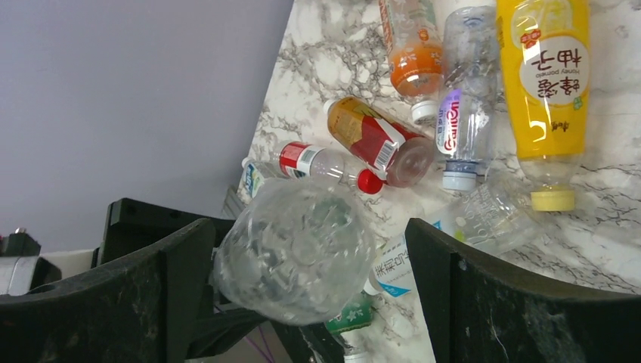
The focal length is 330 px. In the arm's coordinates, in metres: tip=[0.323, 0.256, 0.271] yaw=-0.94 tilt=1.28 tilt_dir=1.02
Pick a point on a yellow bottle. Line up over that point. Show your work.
Yellow bottle: pixel (541, 26)
Going straight down, the gripper lands at: (501, 235)
Error right in the picture ≈ 0.057 m
Error up in the picture ≈ 0.159 m
Picture right, in the arm's axes = (cos(yaw), sin(yaw)) = (cos(-0.94), sin(-0.94)) = (0.590, -0.808)
Picture up, in the arm's axes = (-sin(yaw), cos(yaw)) = (0.808, 0.590)
Move = error right × picture right + error up × picture up = 0.057 × (0.590, -0.808) + 0.159 × (0.808, 0.590) = (0.162, 0.048) m
New position = tip + move = (0.323, 0.256) + (0.162, 0.048) = (0.485, 0.304) m
Length of the move = √(0.162² + 0.048²) = 0.169 m
Lined up before the move (within 0.02 m)? 0.169 ≥ 0.02, so no
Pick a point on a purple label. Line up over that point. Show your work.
Purple label: pixel (448, 119)
Going straight down, the gripper lands at: (501, 235)
Error right in the picture ≈ -0.034 m
Error up in the picture ≈ 0.114 m
Picture right, in the arm's axes = (cos(yaw), sin(yaw)) = (cos(-0.94), sin(-0.94)) = (0.590, -0.808)
Picture up, in the arm's axes = (-sin(yaw), cos(yaw)) = (0.808, 0.590)
Move = error right × picture right + error up × picture up = -0.034 × (0.590, -0.808) + 0.114 × (0.808, 0.590) = (0.072, 0.095) m
New position = tip + move = (0.323, 0.256) + (0.072, 0.095) = (0.395, 0.351) m
Length of the move = √(0.072² + 0.095²) = 0.119 m
Lined up before the move (within 0.02 m)? 0.119 ≥ 0.02, so no
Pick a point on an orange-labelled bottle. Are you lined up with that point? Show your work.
Orange-labelled bottle: pixel (413, 41)
Going straight down, the gripper lands at: (501, 235)
Error right in the picture ≈ -0.063 m
Error up in the picture ≈ 0.213 m
Picture right, in the arm's axes = (cos(yaw), sin(yaw)) = (cos(-0.94), sin(-0.94)) = (0.590, -0.808)
Picture up, in the arm's axes = (-sin(yaw), cos(yaw)) = (0.808, 0.590)
Move = error right × picture right + error up × picture up = -0.063 × (0.590, -0.808) + 0.213 × (0.808, 0.590) = (0.135, 0.177) m
New position = tip + move = (0.323, 0.256) + (0.135, 0.177) = (0.458, 0.433) m
Length of the move = √(0.135² + 0.177²) = 0.223 m
Lined up (within 0.02 m)? 0.223 ≥ 0.02, so no
